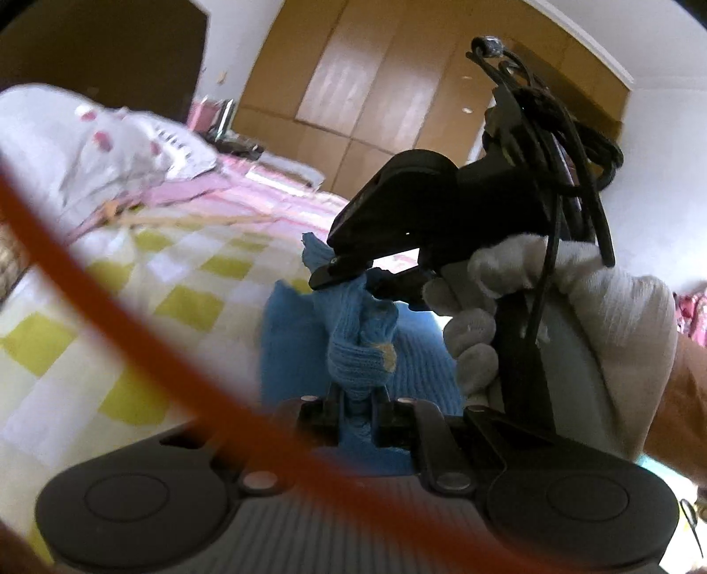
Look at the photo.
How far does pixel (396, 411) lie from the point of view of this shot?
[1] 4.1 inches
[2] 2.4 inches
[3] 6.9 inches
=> 1
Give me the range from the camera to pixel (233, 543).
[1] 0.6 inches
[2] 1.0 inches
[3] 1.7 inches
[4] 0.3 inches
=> 3
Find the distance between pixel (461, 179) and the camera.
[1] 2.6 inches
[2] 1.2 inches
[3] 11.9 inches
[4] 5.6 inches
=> 4
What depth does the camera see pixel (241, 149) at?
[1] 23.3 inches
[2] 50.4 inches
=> 2
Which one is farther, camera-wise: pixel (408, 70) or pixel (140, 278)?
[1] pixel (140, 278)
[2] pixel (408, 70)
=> 2
